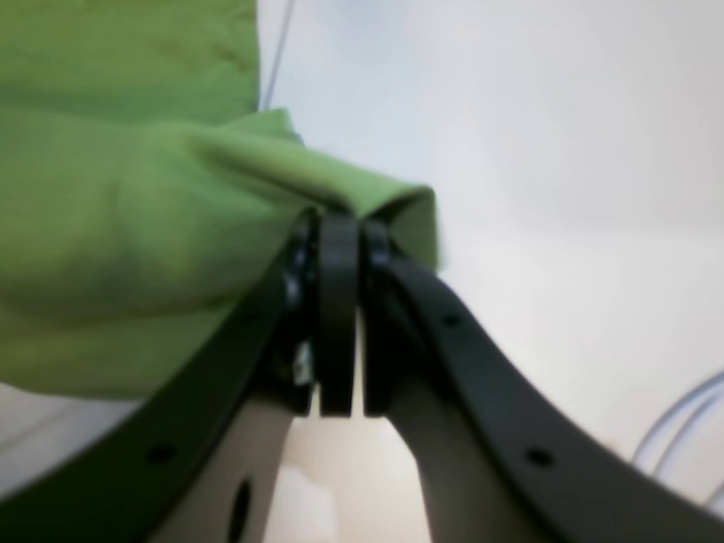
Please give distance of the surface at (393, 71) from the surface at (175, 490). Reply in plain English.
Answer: About 0.202 m, straight-line.
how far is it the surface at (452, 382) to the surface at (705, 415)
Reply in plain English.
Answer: Close to 0.223 m.
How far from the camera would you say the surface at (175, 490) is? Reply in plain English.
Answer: Around 0.050 m.
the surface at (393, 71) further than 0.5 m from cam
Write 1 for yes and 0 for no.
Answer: 0
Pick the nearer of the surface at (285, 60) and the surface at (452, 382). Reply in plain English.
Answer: The surface at (452, 382) is the nearer one.
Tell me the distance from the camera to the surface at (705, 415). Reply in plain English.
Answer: Roughly 0.227 m from the viewpoint.
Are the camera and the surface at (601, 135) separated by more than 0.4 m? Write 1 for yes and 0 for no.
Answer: 0
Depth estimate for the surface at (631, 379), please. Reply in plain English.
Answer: That's 0.227 m.
